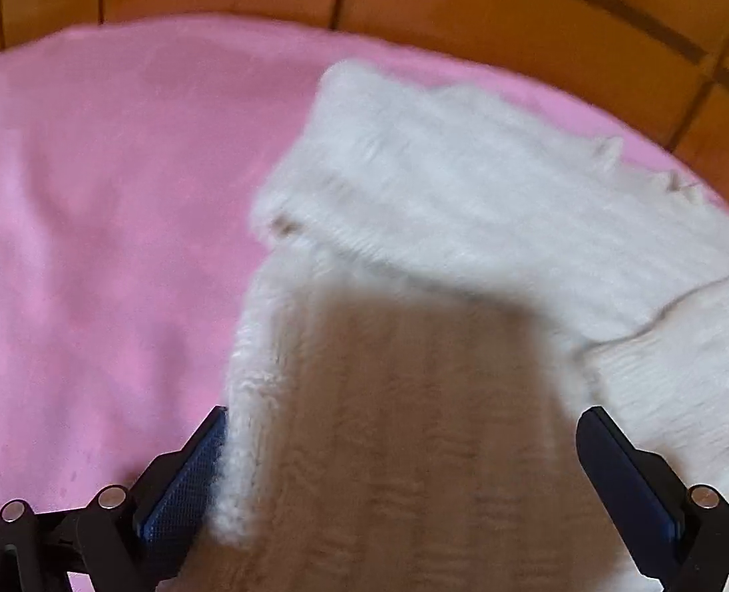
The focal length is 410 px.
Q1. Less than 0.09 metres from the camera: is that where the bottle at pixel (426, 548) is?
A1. This photo doesn't show any bottle.

